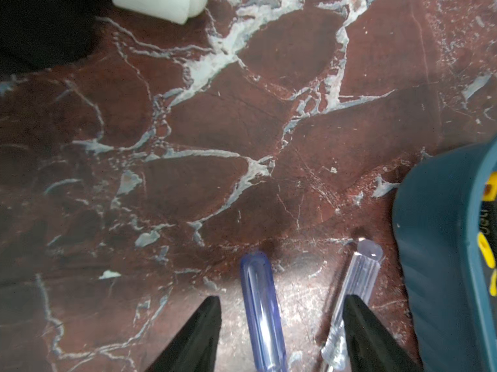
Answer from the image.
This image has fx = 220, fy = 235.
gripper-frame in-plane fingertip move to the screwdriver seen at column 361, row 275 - 4.9 cm right, 2.2 cm down
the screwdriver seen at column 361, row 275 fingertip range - 6.4 cm
